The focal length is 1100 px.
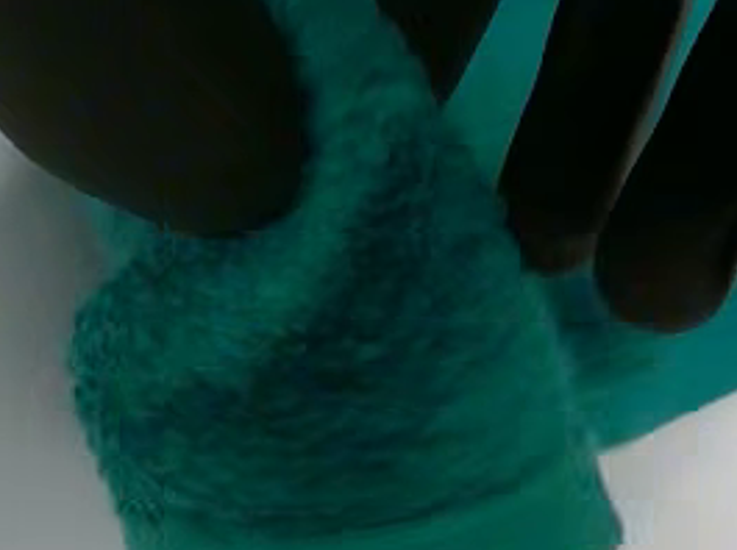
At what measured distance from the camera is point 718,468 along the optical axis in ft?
0.786

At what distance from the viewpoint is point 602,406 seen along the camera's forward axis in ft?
0.752

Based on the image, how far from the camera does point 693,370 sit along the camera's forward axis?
0.239 m

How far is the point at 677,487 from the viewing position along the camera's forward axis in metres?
0.235

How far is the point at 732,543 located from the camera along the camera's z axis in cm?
23.6

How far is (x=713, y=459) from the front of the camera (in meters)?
0.239

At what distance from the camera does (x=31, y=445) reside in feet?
0.643
